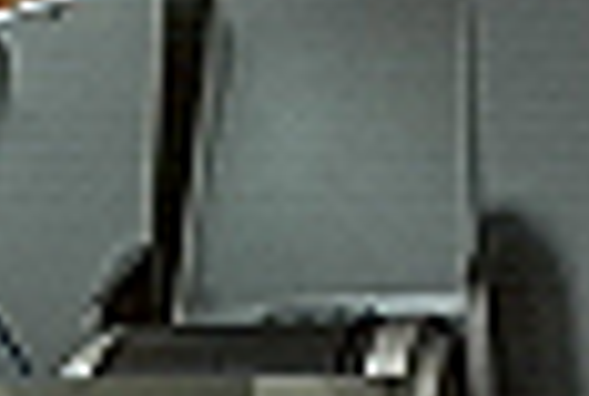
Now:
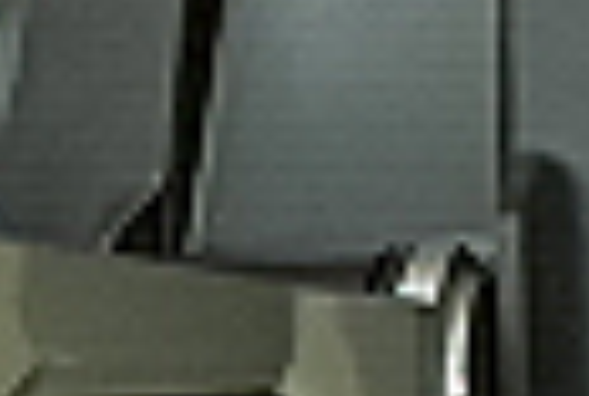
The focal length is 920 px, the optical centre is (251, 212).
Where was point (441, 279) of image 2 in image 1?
[411, 347]
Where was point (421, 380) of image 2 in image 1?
out of view
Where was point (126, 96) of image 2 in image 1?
[111, 162]
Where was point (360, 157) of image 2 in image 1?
[337, 216]
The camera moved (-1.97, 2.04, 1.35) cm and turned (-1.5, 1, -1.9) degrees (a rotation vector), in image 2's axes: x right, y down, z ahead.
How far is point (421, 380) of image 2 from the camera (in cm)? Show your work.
Same point in image 1: out of view, so can't triangulate
Estimated depth: about 31.7 cm
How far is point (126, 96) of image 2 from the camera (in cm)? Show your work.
Same point in image 1: (111, 162)
Lens distortion: small
With the camera's turn undone = (111, 162) rotated by (1.5, -1, 1.9) degrees = (96, 133)
Shift in y = 133 - 96 = 37 px
Pixels from centre = 133 - 212 = -79 px
Depth = (focal length * move down - pixels from centre * move ahead) / shift = (920 * 2.04 - (-79) * 1.35) / 37 = (1876.8 - (-106.65)) / 37 = 1983.45 / 37 = 53.6 cm
